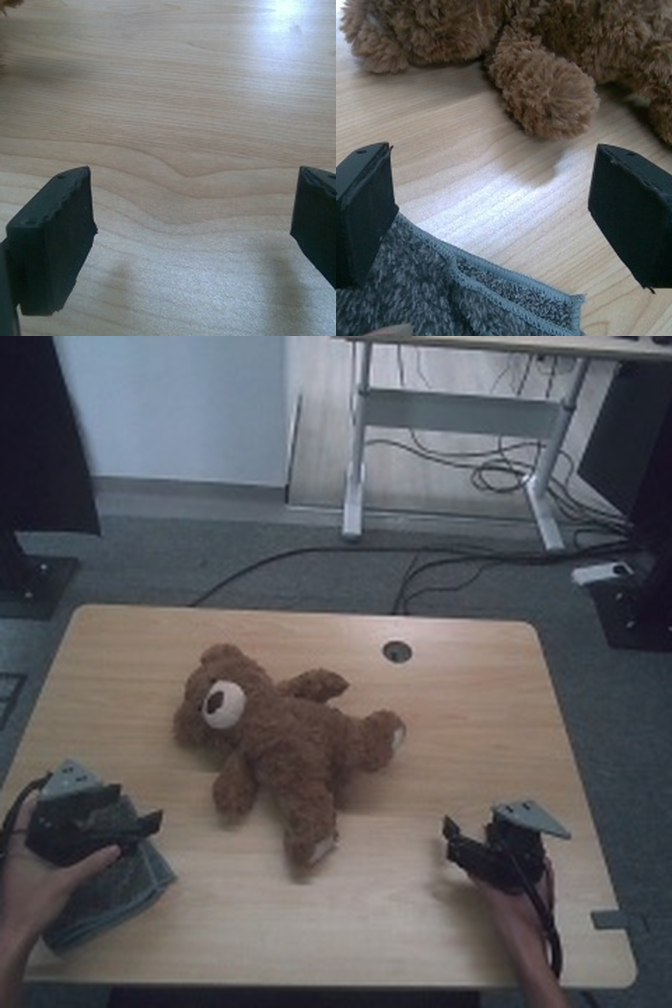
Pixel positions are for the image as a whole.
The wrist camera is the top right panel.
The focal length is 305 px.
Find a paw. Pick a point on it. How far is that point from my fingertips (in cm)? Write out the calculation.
Where the fingertips would meet: at (486, 155), depth ≈ 10.8 cm
Paw: at (544, 95), depth ≈ 18.4 cm
Ahead = object depth - fingertip depth = 18.4 - 10.8 = 7.6 cm
Right of the fingertips ≈ 3.8 cm
Down from the fingertips ≈ -3.9 cm
Distance = √(ahead² + right² + down²) = √(7.6² + 3.8² + (-3.9)²) = 9.3 cm
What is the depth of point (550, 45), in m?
0.22
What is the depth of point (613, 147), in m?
0.10
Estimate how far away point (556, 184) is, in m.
0.20
